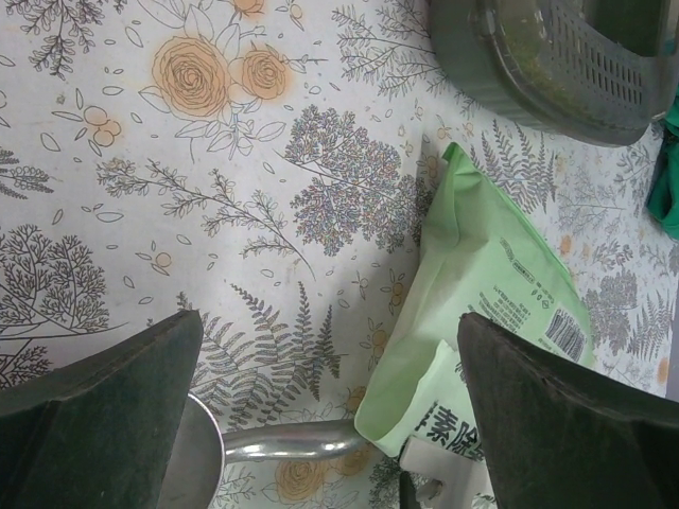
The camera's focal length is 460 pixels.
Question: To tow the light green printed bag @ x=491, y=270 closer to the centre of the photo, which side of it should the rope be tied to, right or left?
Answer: left

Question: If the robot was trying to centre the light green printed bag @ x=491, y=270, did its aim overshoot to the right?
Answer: no

